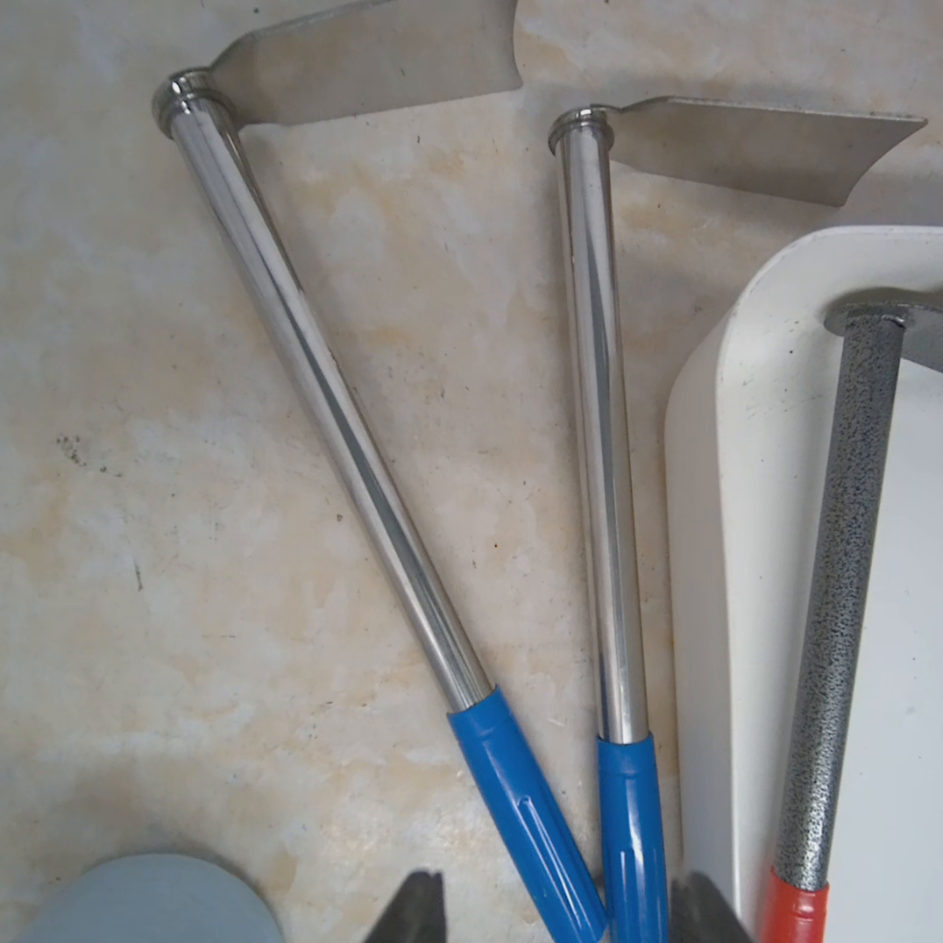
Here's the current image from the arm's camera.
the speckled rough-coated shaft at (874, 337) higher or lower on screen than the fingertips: Higher.
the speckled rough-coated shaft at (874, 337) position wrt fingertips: Right by 13cm, up by 5cm, forward by 17cm.
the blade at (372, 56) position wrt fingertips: Left by 6cm, up by 14cm, forward by 21cm.
